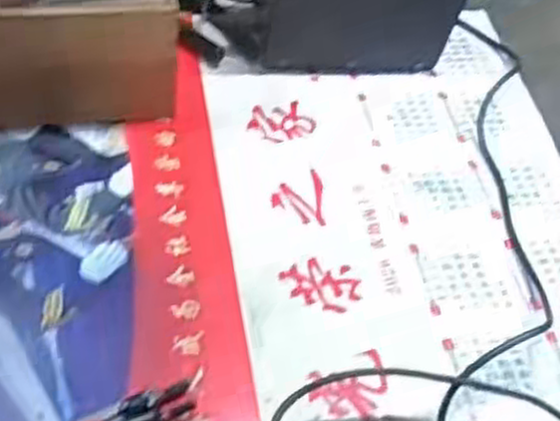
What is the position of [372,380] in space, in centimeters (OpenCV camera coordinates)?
(5.7, 10.5, 47.3)

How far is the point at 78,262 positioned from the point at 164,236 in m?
0.063

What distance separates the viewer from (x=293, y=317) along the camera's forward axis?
0.501 meters

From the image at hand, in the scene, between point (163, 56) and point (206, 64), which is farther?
point (206, 64)

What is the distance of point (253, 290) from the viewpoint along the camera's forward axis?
0.512 meters

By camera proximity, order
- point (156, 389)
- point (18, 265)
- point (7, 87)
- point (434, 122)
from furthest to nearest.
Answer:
point (434, 122), point (7, 87), point (18, 265), point (156, 389)

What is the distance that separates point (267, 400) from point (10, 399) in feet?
0.499

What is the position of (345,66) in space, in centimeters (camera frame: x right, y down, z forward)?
(5.6, -12.4, 69.6)

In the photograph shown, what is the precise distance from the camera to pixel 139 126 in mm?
611

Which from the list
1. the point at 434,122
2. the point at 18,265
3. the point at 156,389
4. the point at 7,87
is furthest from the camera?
the point at 434,122

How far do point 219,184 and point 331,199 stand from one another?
0.084 m

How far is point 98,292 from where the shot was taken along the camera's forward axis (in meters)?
0.494

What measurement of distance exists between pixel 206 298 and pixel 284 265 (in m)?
0.062

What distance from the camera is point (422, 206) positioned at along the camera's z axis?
0.589m

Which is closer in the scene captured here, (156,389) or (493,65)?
(156,389)

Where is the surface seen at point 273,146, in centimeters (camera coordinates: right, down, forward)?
(-0.6, -5.0, 61.7)

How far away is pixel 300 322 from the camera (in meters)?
0.499

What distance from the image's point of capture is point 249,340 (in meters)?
0.484

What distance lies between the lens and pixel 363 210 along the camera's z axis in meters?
0.579

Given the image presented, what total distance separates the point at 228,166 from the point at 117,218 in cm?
10.0

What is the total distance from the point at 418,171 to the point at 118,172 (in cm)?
23.1

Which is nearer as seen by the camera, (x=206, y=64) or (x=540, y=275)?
(x=540, y=275)

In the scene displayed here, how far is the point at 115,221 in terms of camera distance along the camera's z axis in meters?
0.539
